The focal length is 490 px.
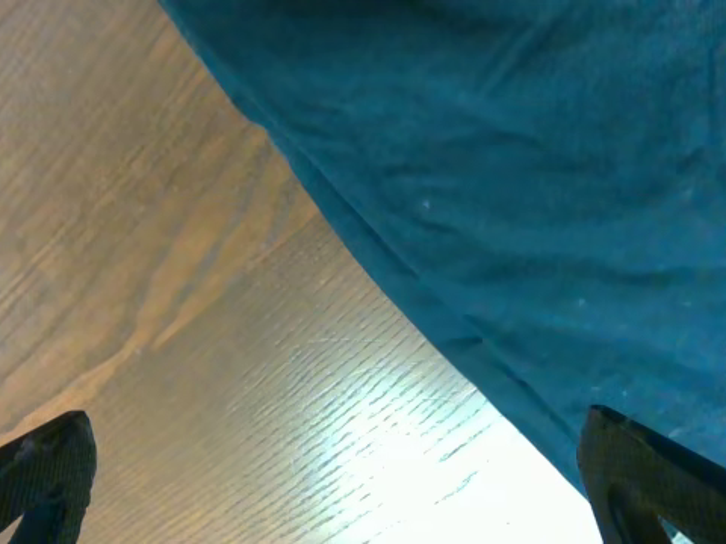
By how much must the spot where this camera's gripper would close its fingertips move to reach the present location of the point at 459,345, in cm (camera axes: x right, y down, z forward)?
(5.4, 0.2, 15.4)

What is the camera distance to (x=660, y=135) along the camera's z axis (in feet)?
0.73

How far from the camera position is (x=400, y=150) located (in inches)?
9.35

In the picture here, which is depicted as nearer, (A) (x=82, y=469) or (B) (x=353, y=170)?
(A) (x=82, y=469)

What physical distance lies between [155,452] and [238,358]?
0.282 feet

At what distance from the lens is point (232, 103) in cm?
24.8

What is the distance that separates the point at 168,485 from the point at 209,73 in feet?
0.80

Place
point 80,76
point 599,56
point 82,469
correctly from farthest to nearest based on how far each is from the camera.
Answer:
point 80,76
point 599,56
point 82,469

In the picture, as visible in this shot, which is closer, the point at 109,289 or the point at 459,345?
the point at 459,345

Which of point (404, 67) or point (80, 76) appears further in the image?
point (80, 76)

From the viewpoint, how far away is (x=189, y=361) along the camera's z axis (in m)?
0.28

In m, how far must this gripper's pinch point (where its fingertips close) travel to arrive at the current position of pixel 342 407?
0.18

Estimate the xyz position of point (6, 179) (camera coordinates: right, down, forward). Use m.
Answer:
(-0.209, -0.055, 0.273)

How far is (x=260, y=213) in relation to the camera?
257mm

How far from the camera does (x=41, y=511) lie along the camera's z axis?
0.08 metres

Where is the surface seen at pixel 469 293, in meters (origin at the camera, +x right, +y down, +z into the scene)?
(0.052, 0.011, 0.243)

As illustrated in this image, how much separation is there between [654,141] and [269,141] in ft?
0.58

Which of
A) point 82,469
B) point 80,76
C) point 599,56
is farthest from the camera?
point 80,76

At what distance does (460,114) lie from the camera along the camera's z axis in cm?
23.2

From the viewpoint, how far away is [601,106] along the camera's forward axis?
22.4cm

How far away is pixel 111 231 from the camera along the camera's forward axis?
0.27 meters

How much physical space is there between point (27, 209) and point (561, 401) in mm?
312

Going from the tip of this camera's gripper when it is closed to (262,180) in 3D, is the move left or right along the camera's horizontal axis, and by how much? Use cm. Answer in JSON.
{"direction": "left", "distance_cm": 4.7}

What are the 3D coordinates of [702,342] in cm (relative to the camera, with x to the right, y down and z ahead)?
(15.7, 3.3, 23.6)

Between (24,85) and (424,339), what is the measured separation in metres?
0.26

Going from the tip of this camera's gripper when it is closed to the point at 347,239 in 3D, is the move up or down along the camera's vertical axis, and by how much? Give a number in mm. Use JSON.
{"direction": "up", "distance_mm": 51}

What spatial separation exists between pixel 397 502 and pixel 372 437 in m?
0.04
